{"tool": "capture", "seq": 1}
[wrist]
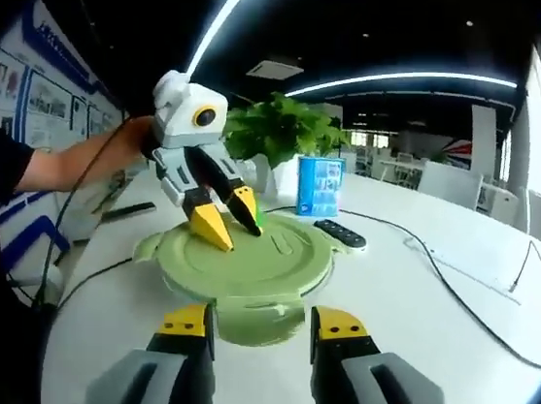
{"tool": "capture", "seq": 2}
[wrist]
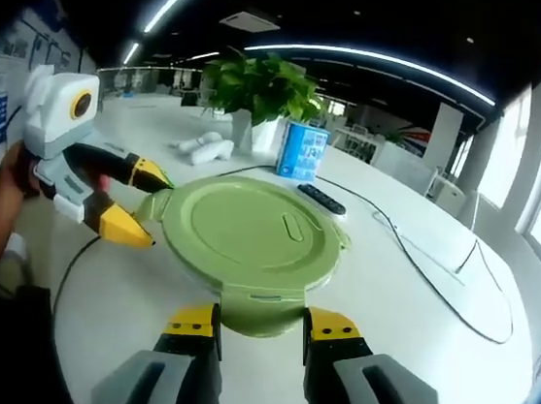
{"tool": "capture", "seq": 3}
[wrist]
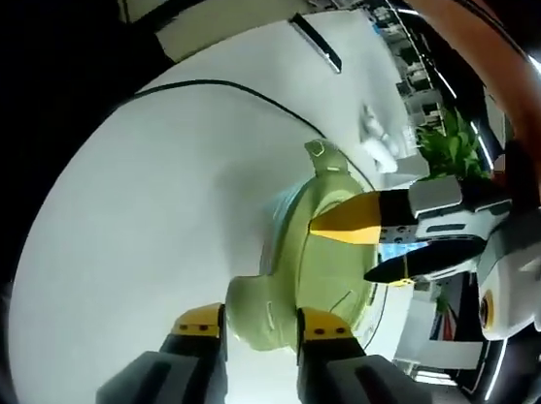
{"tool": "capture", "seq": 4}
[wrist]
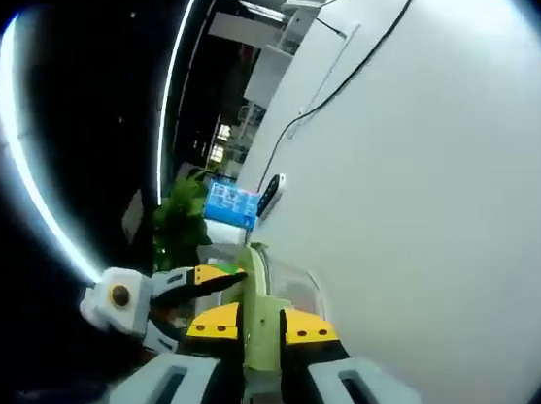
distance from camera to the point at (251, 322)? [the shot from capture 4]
Depth: 12.9 centimeters.

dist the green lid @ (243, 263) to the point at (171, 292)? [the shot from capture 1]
About 12.3 centimeters.

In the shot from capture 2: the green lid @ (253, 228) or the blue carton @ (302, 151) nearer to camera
I'd say the green lid.

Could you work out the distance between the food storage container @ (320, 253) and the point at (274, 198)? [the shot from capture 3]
approx 8.6 centimeters

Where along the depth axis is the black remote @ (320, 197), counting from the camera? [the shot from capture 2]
41.1 centimeters or so.

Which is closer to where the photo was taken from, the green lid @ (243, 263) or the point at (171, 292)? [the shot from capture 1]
Closer: the green lid @ (243, 263)

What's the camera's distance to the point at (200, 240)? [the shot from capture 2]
About 14.4 centimeters from the camera.

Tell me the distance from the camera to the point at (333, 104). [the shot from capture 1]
Somewhere near 557.2 centimeters.

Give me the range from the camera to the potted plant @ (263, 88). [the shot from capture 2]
It's roughly 48.6 centimeters from the lens.

